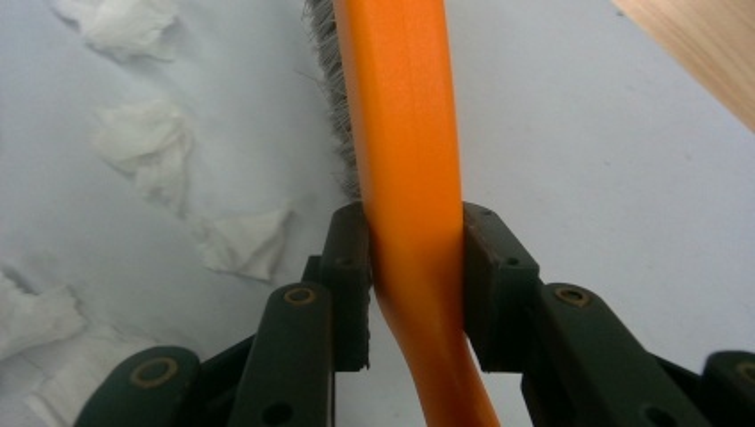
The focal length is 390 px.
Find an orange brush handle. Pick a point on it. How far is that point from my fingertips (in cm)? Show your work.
Where the fingertips would meet: at (407, 235), depth ≈ 11.2 cm
Orange brush handle: at (392, 31), depth ≈ 7.9 cm
Ahead = object depth − fingertip depth = 7.9 − 11.2 = -3.3 cm
Right of the fingertips ≈ -0.6 cm
Down from the fingertips ≈ -4.4 cm
Distance = √(ahead² + right² + down²) = √((-3.3)² + (-0.6)² + (-4.4)²) = 5.5 cm
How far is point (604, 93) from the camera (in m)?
0.196
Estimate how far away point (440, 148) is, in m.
0.085
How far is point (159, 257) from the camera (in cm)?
15.4
